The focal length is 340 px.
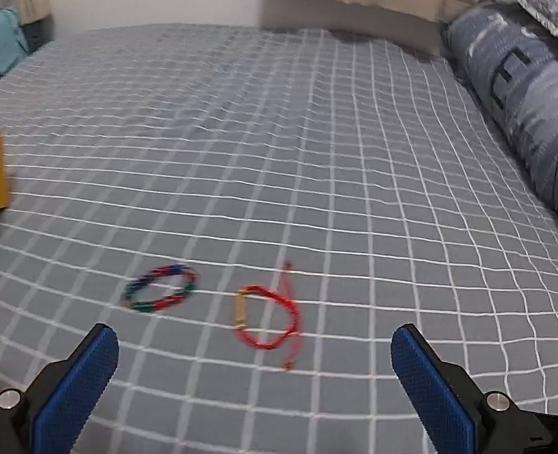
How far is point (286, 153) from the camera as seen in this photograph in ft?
1.757

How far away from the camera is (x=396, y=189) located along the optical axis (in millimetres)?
486

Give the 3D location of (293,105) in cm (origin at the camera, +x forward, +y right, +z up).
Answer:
(66.9, 3.2, 24.9)

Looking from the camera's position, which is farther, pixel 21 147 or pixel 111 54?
pixel 111 54

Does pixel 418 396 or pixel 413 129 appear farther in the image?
pixel 413 129

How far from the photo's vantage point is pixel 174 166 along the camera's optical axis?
0.485 metres

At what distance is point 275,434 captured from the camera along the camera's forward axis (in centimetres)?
22.5

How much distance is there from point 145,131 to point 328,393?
521mm

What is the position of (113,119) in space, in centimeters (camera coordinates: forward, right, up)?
(59.8, -32.7, 21.6)

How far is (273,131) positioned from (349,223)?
0.839 ft

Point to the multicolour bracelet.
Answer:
(159, 289)

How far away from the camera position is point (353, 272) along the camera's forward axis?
0.355 metres

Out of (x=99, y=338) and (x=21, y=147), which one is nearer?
(x=99, y=338)

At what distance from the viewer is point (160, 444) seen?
0.208 meters

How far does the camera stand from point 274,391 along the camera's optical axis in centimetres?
25.2

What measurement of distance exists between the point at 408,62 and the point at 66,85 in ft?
3.143

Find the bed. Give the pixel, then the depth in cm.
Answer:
(305, 123), 61.8 cm

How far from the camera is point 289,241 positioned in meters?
0.386

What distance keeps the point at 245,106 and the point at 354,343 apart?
519mm
